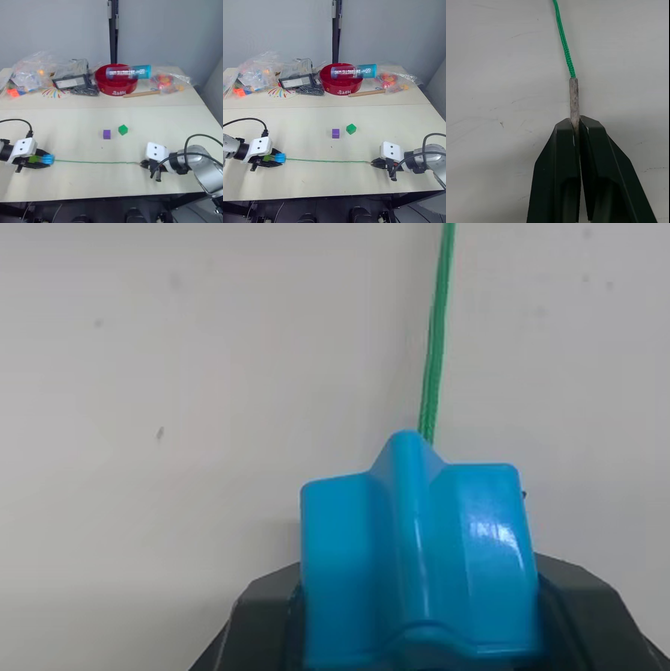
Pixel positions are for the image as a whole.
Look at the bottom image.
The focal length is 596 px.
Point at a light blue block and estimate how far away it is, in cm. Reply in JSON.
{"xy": [417, 569], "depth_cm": 7.5}
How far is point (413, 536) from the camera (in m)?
0.077
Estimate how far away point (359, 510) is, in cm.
8.7
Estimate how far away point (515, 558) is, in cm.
8.0
